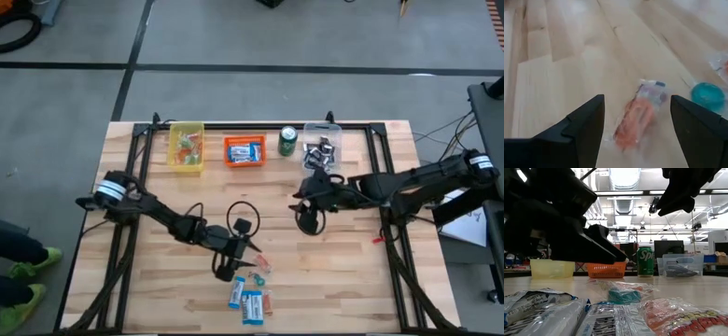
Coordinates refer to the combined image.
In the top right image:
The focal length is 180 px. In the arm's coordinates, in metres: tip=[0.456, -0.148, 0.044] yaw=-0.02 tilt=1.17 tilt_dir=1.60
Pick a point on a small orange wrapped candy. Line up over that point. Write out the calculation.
Small orange wrapped candy: at (634, 120)
Spot straight below the gripper: (641, 136)
Error right in the picture: about -0.005 m
Error up in the picture: about 0.015 m
Picture right, in the arm's axes = (cos(yaw), sin(yaw)) = (cos(-0.02), sin(-0.02)) = (1.000, -0.020)
Picture up, in the arm's axes = (-sin(yaw), cos(yaw)) = (0.020, 1.000)
Move = error right * picture right + error up * picture up = -0.005 * (1.000, -0.020) + 0.015 * (0.020, 1.000) = (-0.005, 0.015) m
New position = tip + move = (0.456, -0.148) + (-0.005, 0.015) = (0.451, -0.133) m
Distance to move = sqrt((-0.005)^2 + 0.015^2) = 0.016 m
Already lined up (within 0.02 m)? 0.016 < 0.02, so yes
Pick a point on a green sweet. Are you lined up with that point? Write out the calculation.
Green sweet: at (707, 94)
Spot straight below the gripper: (641, 136)
Error right in the picture: about 0.058 m
Error up in the picture: about 0.028 m
Picture right, in the arm's axes = (cos(yaw), sin(yaw)) = (cos(-0.02), sin(-0.02)) = (1.000, -0.020)
Picture up, in the arm's axes = (-sin(yaw), cos(yaw)) = (0.020, 1.000)
Move = error right * picture right + error up * picture up = 0.058 * (1.000, -0.020) + 0.028 * (0.020, 1.000) = (0.059, 0.027) m
New position = tip + move = (0.456, -0.148) + (0.059, 0.027) = (0.515, -0.121) m
Distance to move = sqrt(0.059^2 + 0.027^2) = 0.065 m
Lined up (within 0.02 m)? 0.065 >= 0.02, so no
